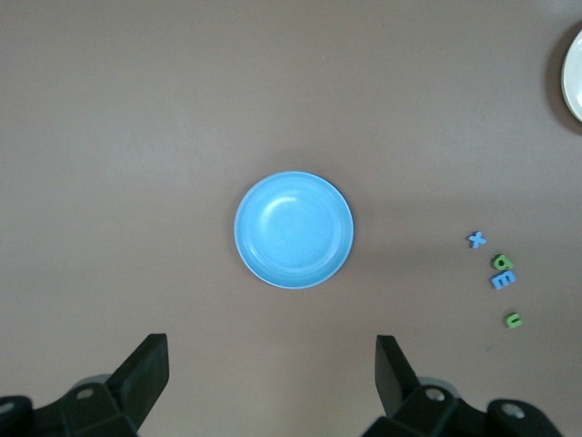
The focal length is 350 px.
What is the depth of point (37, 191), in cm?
60.9
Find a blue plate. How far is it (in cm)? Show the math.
Location: (295, 229)
Edge pixels: (234, 230), (354, 230)
Size in pixels = 354 − 234 = 120 px
Real size ≈ 20.2 cm
Depth = focal length × real size ÷ size in pixels = 350 × 20.2 ÷ 120 = 58.9 cm
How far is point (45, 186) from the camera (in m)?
0.608
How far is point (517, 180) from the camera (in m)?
0.609
